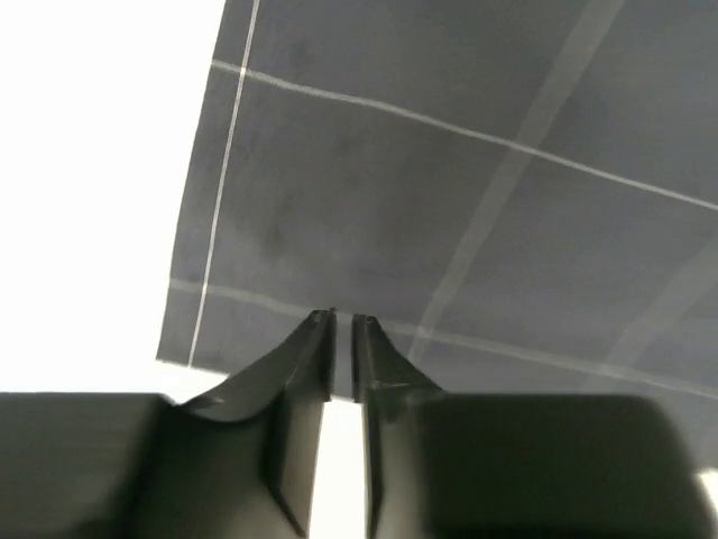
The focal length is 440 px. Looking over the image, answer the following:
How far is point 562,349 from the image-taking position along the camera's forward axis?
0.215m

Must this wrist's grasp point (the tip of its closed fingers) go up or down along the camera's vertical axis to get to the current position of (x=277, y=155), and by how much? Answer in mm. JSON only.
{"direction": "up", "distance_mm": 58}

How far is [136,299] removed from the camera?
19.5 cm

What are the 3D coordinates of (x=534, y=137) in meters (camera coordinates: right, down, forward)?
(0.062, -0.048, 0.155)

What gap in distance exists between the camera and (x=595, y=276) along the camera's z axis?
0.190m

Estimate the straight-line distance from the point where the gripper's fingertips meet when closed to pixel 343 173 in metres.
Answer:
0.055

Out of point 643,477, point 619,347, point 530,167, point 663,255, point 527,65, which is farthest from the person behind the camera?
point 619,347

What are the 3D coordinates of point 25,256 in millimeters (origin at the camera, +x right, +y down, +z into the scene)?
(-139, -7, 181)

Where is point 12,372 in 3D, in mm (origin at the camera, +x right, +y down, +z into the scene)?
(-174, 50, 220)

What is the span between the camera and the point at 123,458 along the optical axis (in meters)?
0.032

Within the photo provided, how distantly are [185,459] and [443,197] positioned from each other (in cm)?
14.4

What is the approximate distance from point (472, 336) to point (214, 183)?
133mm

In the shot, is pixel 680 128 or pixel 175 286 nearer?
pixel 680 128

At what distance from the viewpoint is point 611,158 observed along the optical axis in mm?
160

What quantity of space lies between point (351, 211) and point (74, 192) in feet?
0.346

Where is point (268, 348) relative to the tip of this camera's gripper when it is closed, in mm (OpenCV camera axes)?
(-37, 19, 62)

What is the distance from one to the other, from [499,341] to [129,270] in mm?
171

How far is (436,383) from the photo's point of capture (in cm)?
22.8

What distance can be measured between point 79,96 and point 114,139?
1.7 cm

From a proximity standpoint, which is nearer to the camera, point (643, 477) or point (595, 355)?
point (643, 477)

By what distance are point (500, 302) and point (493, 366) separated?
1.60 inches

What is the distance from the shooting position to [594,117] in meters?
0.151

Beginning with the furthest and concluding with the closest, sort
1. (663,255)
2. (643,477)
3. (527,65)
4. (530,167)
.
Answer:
(663,255), (530,167), (527,65), (643,477)

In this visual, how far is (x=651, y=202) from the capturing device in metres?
0.170

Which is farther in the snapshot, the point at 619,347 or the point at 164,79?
the point at 619,347

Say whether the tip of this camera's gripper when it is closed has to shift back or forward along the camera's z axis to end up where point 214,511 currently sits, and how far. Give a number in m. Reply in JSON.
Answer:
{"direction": "back", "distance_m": 0.099}

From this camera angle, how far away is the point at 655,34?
5.38 inches
